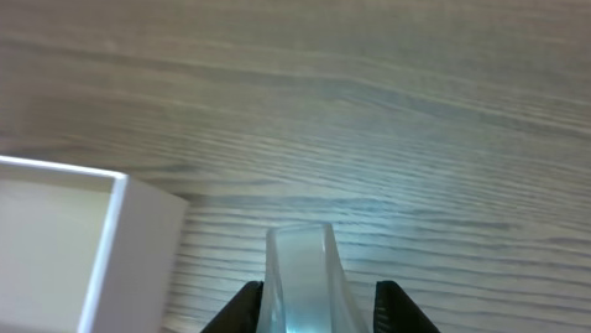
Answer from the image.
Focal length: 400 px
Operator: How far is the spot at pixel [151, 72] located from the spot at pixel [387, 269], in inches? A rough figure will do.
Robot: 11
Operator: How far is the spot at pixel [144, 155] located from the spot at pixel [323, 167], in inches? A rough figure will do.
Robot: 6
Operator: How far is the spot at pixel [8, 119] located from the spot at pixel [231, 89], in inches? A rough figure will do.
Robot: 8
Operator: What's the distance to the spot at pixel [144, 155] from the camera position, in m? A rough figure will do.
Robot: 0.36
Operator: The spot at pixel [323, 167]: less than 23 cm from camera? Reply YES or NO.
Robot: NO
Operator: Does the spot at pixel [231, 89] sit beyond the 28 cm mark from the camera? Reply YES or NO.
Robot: YES
